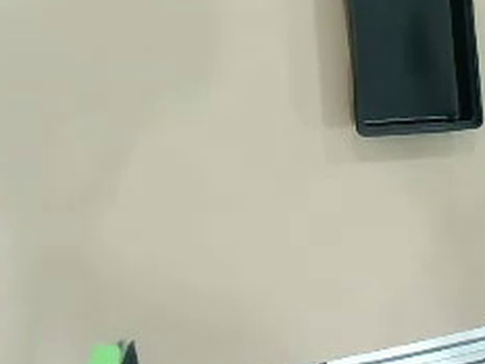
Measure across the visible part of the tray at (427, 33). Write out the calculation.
Physical span ~ 12.9 cm
Edge pixels: (350, 39), (473, 30)
Span in the image = sqrt((473 - 350)**2 + (39 - 30)**2) = 123 px
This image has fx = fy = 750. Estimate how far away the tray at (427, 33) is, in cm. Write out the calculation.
Depth = focal length * physical span / span in the image = 750 * 12.9 / 123 = 78.7 cm
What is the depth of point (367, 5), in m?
0.734
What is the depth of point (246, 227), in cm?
67.4
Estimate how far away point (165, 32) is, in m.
0.656
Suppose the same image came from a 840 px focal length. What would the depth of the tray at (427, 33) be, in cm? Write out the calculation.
Depth = focal length * physical span / span in the image = 840 * 12.9 / 123 = 88.1 cm
